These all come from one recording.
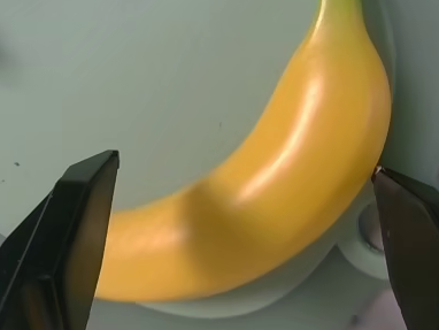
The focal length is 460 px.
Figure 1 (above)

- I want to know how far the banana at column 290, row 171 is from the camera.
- 138mm
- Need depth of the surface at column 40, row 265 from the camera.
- 81mm
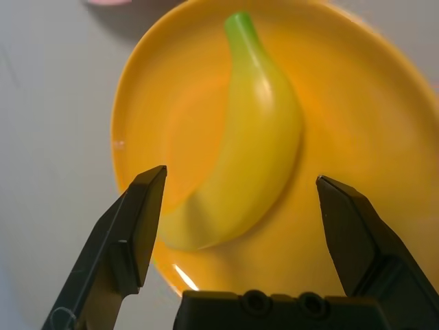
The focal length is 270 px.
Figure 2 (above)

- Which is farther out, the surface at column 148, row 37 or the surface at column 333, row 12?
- the surface at column 148, row 37
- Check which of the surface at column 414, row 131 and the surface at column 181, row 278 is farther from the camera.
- the surface at column 181, row 278
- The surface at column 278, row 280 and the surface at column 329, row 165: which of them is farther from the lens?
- the surface at column 278, row 280
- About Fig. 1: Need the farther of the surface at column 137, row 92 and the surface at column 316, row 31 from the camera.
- the surface at column 137, row 92
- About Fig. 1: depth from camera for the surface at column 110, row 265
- 170mm
